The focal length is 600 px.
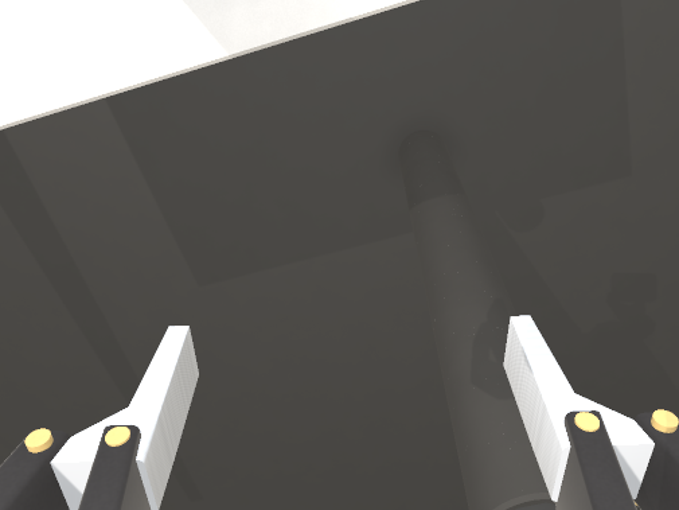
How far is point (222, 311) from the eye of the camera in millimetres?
1283

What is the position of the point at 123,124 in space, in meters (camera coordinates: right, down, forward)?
(-0.387, -0.233, 1.083)

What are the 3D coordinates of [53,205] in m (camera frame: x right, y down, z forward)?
(-0.550, -0.095, 1.165)

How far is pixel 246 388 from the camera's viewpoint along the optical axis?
4.560ft

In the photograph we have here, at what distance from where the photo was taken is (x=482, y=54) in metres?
1.01

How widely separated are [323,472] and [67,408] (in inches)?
25.08

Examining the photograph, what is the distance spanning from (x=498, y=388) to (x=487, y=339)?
64 millimetres

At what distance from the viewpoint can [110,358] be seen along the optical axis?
4.433 feet

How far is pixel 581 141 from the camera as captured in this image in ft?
3.56

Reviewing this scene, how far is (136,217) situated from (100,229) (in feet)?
0.26

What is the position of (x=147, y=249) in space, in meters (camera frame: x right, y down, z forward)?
(-0.385, -0.011, 1.210)

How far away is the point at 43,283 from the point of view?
125.4cm

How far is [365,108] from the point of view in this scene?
3.481 feet

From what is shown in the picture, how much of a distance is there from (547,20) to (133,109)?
2.379ft

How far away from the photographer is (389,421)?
4.717 feet

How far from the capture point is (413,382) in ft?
4.51
